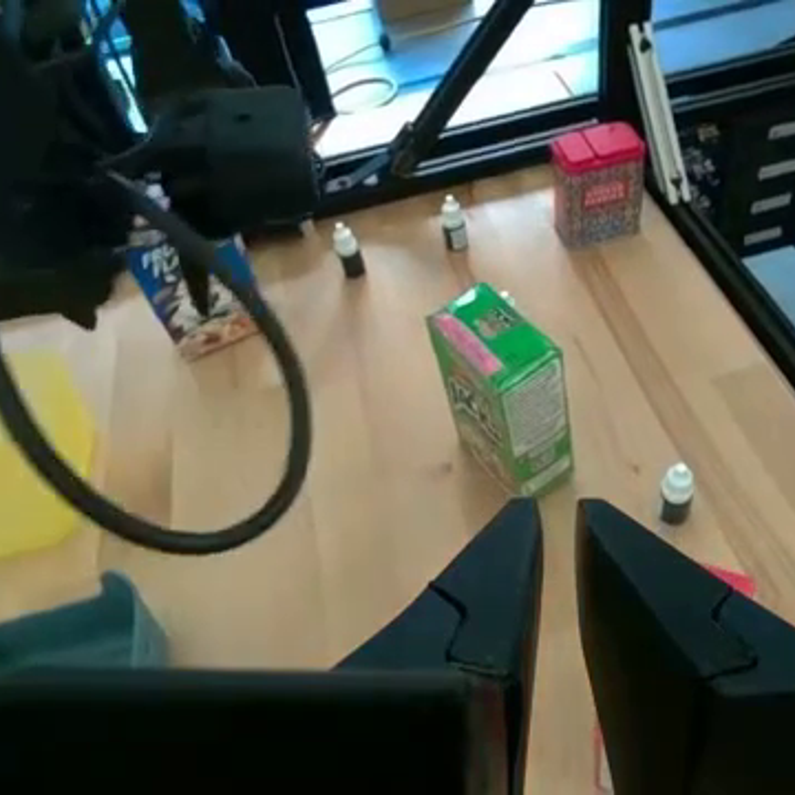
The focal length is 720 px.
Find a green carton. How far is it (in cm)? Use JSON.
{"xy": [502, 361], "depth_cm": 36.0}
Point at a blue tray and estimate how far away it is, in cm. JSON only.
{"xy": [98, 630], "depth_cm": 40.6}
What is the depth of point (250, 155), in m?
0.262
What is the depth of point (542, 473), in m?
0.426
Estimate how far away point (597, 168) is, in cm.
54.5
